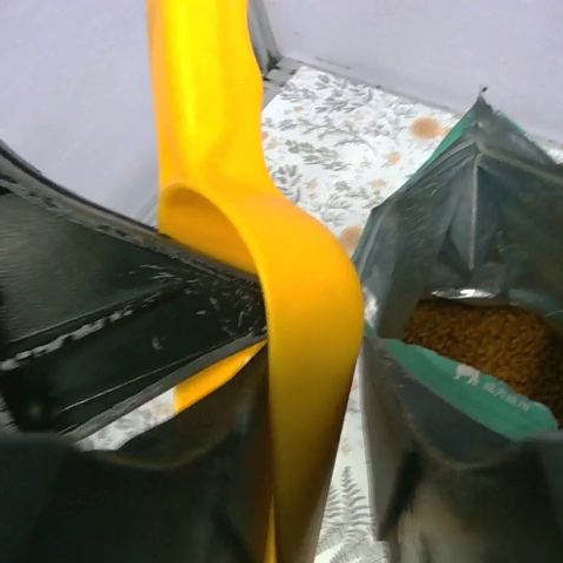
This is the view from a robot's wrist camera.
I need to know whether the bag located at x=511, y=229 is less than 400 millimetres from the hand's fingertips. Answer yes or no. Yes.
